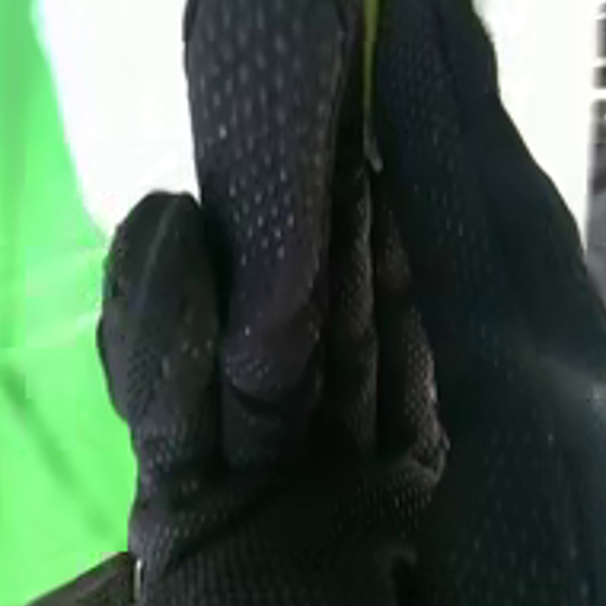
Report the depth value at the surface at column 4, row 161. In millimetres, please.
808
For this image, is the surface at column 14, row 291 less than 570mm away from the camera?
No.
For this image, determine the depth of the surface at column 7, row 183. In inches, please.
32.2
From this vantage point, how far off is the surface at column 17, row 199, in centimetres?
83.4
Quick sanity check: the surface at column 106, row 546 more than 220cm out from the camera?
No.
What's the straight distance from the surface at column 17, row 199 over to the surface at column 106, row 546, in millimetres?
627
